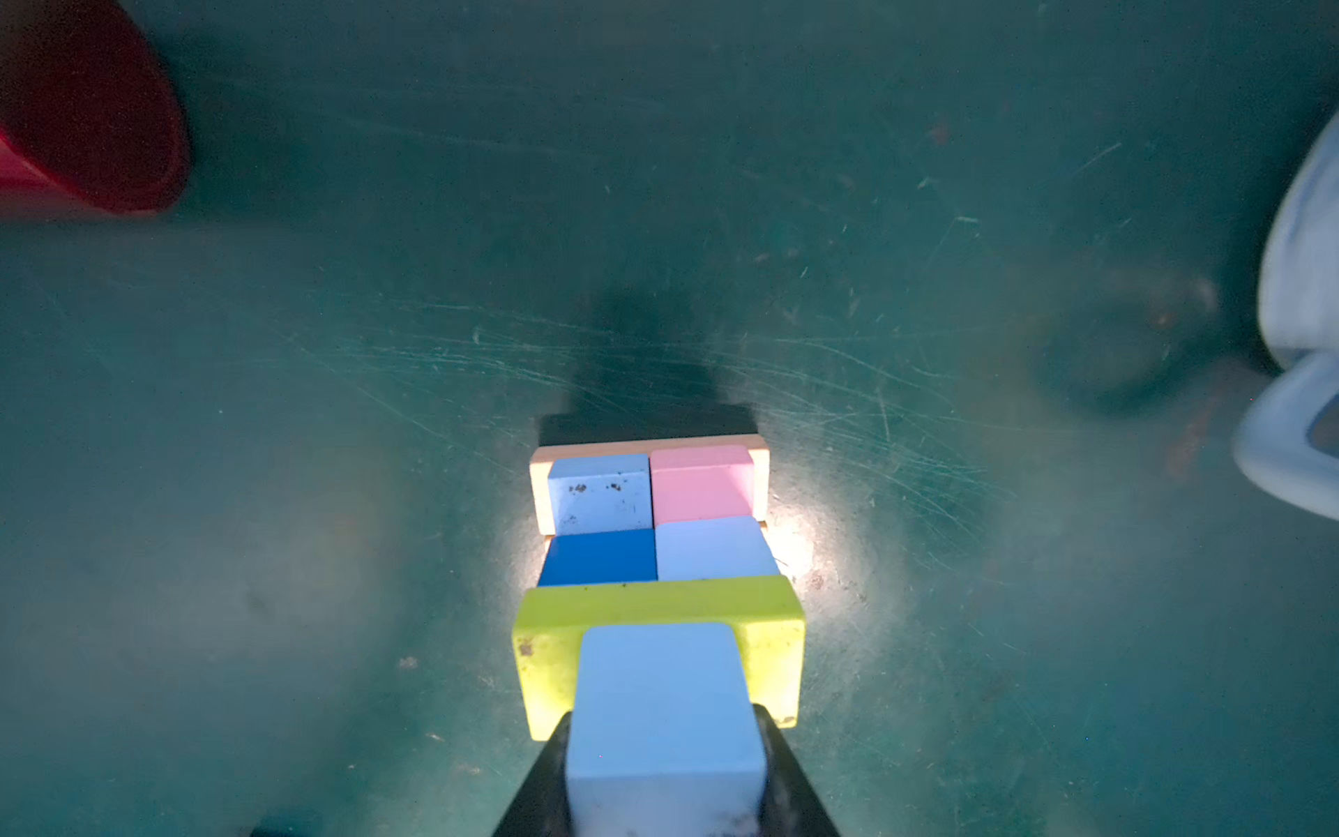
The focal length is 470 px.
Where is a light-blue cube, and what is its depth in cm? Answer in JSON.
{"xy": [718, 547], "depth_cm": 12.4}
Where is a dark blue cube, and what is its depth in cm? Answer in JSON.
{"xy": [602, 556], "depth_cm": 12.5}
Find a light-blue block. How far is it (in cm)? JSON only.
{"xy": [667, 759], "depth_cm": 7.2}
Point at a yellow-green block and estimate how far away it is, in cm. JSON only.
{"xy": [755, 602], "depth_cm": 10.0}
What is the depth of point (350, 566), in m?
0.172
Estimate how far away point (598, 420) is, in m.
0.155
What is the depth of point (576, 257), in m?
0.137
